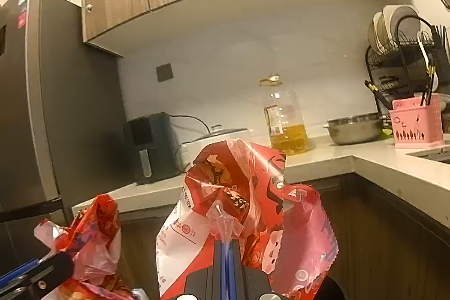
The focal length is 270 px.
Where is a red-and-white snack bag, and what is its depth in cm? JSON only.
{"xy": [253, 213], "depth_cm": 15.4}
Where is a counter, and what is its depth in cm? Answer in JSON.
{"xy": [420, 179], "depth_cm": 29.3}
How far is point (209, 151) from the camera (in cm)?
19.7
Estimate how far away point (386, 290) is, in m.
0.55
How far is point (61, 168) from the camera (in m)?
0.86
